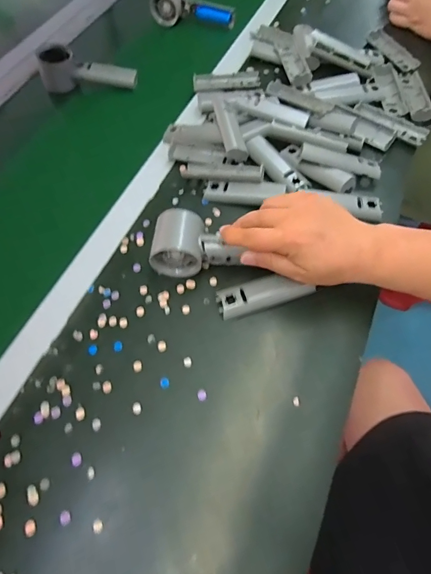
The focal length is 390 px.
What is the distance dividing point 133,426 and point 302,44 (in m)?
0.635

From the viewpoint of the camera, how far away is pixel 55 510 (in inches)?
14.09

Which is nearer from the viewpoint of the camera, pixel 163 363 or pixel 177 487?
pixel 177 487

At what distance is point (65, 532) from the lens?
349 millimetres

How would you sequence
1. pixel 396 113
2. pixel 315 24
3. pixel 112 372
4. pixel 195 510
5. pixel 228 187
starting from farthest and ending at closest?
pixel 315 24, pixel 396 113, pixel 228 187, pixel 112 372, pixel 195 510

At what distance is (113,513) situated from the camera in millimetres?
357

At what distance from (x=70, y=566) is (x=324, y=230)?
34.9 centimetres

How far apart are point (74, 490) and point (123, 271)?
0.220 metres

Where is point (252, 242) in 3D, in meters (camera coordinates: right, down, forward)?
(0.036, -0.044, 0.379)

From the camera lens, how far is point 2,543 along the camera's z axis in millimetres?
349

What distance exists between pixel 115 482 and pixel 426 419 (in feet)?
1.504

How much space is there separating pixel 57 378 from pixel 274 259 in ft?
0.817

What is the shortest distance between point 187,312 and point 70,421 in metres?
0.153

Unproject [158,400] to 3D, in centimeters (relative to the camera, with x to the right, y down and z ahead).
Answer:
(-5.6, 10.8, 39.7)

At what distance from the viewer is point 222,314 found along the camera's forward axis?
1.394ft

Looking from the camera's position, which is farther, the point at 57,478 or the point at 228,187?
the point at 228,187

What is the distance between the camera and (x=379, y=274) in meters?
0.381

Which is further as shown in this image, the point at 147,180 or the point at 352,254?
the point at 147,180

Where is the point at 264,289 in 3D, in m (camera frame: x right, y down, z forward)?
(0.053, 0.001, 0.427)

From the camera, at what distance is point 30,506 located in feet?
1.176

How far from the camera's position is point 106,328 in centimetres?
43.3

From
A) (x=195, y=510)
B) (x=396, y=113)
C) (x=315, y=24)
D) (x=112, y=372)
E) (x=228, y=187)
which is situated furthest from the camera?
(x=315, y=24)

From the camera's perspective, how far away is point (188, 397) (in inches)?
15.58
